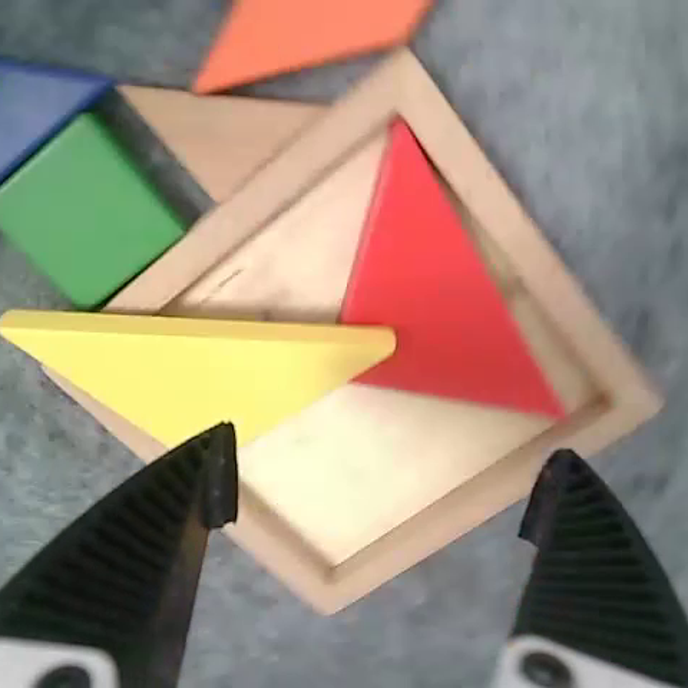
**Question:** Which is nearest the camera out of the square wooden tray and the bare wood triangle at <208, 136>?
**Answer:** bare wood triangle

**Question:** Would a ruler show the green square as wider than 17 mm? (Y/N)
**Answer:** Y

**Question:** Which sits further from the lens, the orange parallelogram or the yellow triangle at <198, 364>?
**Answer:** yellow triangle

